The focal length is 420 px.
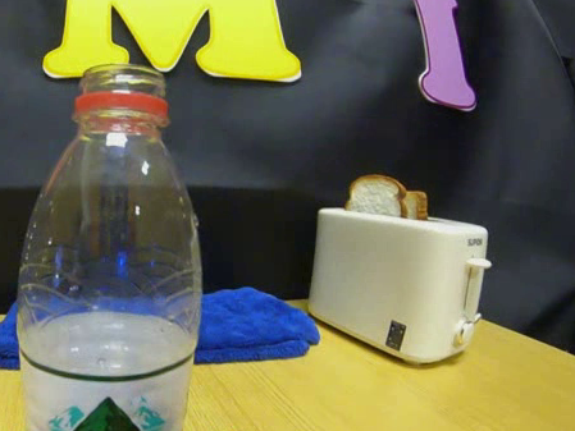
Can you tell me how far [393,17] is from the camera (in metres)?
0.573

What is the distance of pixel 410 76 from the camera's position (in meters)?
0.595

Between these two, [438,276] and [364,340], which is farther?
[364,340]

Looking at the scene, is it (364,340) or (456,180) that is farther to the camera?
(456,180)

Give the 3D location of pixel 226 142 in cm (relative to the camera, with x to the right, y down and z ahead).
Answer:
(-7.2, -10.4, 50.2)

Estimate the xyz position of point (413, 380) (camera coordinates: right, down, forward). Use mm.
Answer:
(133, 165, 350)

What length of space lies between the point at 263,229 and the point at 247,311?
0.442 ft

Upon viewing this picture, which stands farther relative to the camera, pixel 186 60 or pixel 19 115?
pixel 186 60

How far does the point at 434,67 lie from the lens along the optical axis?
23.69 inches

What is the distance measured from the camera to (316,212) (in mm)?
554

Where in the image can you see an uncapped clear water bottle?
(106, 324)

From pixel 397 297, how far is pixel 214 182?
26.1 centimetres

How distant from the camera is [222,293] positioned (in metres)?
0.472

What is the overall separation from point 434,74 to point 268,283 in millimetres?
466

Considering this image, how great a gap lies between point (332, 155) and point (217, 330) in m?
0.309

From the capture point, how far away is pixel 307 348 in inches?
15.74

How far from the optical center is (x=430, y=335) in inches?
14.94

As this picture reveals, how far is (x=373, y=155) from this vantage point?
1.912 feet
